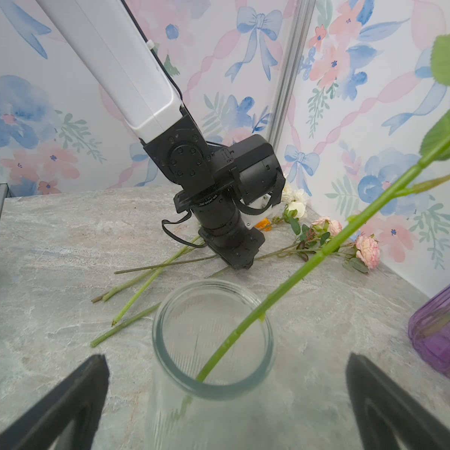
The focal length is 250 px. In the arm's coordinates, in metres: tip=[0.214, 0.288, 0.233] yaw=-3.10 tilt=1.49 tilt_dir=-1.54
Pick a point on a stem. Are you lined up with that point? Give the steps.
Stem: at (145, 313)
Spot straight below the gripper: (212, 409)
Error right in the image ≈ -0.078 m
Error up in the image ≈ 0.196 m
Image right, in the arm's axes = (cos(yaw), sin(yaw)) = (cos(-3.10), sin(-3.10)) = (-0.999, -0.042)
Image up, in the arm's axes = (-sin(yaw), cos(yaw)) = (0.042, -0.999)
Move = error right * image right + error up * image up = -0.078 * (-0.999, -0.042) + 0.196 * (0.042, -0.999) = (0.086, -0.193) m
Goal = tip + move = (0.214, 0.288) + (0.086, -0.193) = (0.300, 0.095) m
Length of the move = sqrt(0.086^2 + (-0.193)^2) = 0.211 m
Lined up (within 0.02 m)? 0.211 >= 0.02, so no
